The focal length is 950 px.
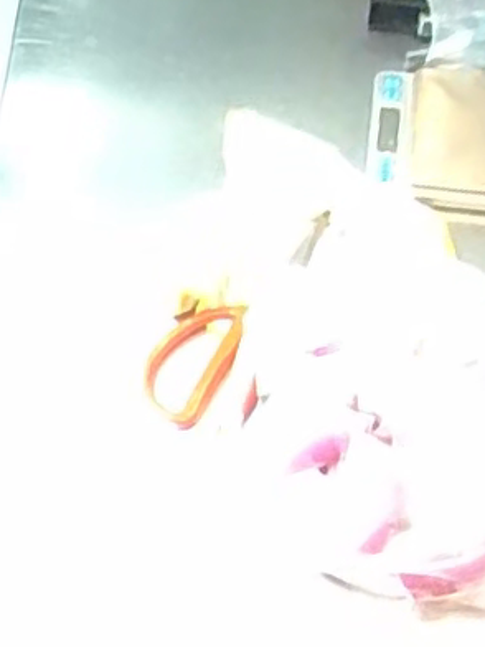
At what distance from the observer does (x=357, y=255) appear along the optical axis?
1.909ft

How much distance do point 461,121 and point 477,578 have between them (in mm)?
301

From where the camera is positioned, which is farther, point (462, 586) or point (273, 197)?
point (273, 197)

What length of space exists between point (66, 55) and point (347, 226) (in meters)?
0.29

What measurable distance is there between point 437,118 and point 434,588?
310mm

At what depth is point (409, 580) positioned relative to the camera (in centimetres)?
43.9

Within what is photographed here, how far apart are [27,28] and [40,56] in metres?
0.02

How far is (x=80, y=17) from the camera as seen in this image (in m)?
0.71

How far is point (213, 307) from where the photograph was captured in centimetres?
54.3

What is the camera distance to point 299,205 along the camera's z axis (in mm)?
582

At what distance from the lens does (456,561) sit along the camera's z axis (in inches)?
17.22

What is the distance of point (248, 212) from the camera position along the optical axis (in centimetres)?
60.8

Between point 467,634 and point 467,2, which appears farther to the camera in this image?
point 467,634

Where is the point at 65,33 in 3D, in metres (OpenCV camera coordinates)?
(-0.134, -0.218, 0.706)

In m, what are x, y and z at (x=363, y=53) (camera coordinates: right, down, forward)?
(0.090, -0.201, 0.711)

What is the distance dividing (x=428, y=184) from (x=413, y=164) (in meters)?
0.02

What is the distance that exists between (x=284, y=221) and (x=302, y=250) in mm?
21

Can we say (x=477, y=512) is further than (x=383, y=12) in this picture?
No

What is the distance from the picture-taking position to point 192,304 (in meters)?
0.54

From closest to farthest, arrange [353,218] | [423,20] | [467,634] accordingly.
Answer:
[353,218] → [423,20] → [467,634]

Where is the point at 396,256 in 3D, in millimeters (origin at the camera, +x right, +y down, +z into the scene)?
(92, -40, 575)

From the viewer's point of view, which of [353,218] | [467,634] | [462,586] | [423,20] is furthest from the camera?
[467,634]

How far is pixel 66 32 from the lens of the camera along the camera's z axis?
2.322 feet
